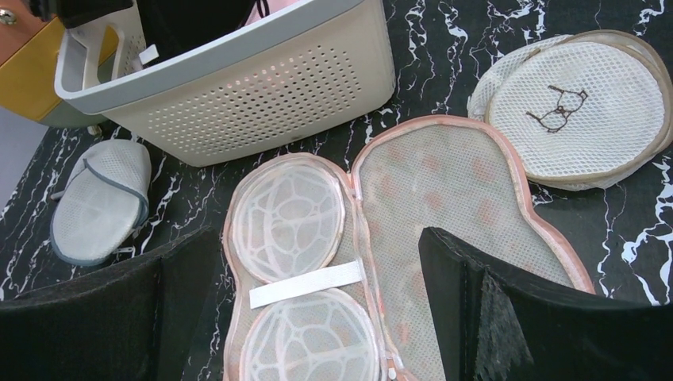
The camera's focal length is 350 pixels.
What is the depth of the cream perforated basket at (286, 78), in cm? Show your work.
True size ~ 36.6 cm
Edges: (56, 91), (393, 77)
Size in the image = sqrt((393 - 56)**2 + (91 - 77)**2) = 337 px
Distance from the camera = focal length * true size / size in the image = 350 * 36.6 / 337 = 38.0 cm
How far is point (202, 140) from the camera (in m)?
0.436
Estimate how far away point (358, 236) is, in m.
0.377
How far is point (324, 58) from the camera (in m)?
0.346
